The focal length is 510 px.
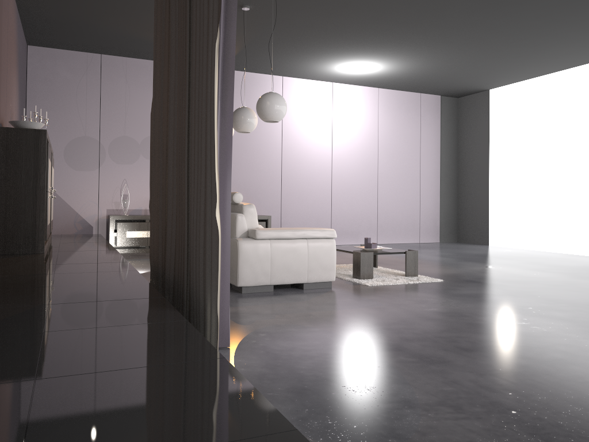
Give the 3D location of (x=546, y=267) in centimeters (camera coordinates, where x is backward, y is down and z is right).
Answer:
(-630, 89, 312)

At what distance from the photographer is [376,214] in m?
9.75

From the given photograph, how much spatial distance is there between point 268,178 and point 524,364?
669 cm

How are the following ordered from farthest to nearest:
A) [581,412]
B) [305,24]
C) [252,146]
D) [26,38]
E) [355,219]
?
[355,219]
[252,146]
[26,38]
[305,24]
[581,412]

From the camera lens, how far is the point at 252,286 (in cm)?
428

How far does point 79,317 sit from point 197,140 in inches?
38.2

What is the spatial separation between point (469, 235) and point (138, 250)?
21.1ft

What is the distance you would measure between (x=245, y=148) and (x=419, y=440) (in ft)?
24.1

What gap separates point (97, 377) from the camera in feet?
4.31

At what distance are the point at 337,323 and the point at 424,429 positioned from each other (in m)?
1.52

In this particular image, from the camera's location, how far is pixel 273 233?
4343 mm

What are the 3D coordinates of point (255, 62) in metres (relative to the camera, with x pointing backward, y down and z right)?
(-8.12, -2.12, -0.62)

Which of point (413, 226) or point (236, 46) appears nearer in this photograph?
point (236, 46)

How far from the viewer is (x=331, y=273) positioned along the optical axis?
15.0 feet

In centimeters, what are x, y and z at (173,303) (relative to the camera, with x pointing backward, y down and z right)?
(-296, 62, -70)

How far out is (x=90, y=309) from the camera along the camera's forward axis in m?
2.15

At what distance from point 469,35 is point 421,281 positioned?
3578 millimetres

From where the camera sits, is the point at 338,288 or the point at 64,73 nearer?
the point at 338,288

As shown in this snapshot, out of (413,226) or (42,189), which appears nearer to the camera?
(42,189)

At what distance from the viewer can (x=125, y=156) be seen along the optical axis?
311 inches

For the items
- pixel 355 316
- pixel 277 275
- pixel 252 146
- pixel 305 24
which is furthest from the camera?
pixel 252 146

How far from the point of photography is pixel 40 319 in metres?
1.96

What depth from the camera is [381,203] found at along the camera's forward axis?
980cm
